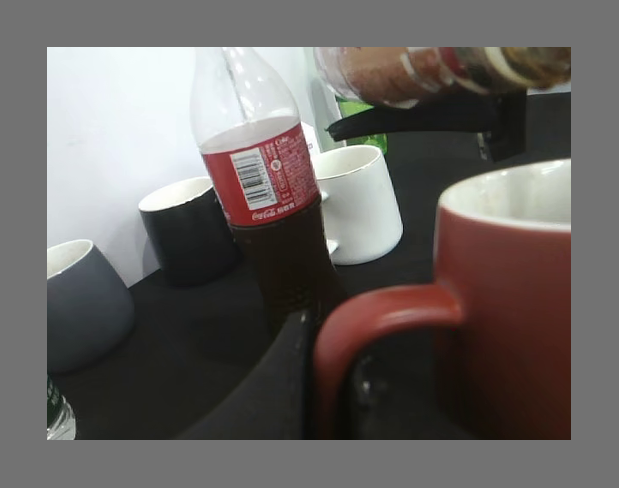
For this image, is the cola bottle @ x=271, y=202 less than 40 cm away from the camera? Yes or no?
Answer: yes
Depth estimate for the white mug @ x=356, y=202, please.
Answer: 35.2 cm
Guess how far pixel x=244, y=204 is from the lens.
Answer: 23.4 cm
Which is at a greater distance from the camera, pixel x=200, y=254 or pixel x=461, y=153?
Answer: pixel x=461, y=153
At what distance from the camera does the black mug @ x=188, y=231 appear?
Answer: 40.9 cm
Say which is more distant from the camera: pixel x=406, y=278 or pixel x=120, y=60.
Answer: pixel x=120, y=60
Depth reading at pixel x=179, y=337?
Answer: 35.2 cm
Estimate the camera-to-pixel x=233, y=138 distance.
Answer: 22.0 cm
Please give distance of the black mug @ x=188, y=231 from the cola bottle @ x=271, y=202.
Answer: 20.1 cm
